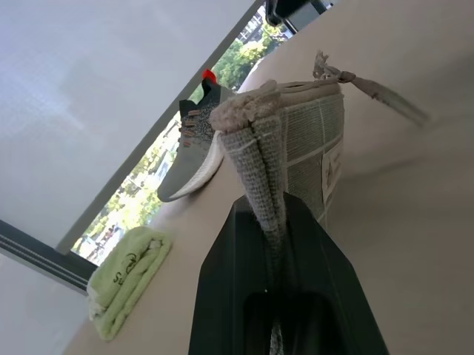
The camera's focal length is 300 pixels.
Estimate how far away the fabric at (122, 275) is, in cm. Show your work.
Real span: about 14.1 cm
Opposite edges: (93, 321), (152, 230)
Span in pixels = sqrt((152 - 93)^2 + (321 - 230)^2) = 108 px
Distance from the camera = focal length * real span / span in pixels = 300 * 14.1 / 108 = 39.2 cm
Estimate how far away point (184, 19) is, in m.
0.860
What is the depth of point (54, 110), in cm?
72.3
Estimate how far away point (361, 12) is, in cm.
43.0
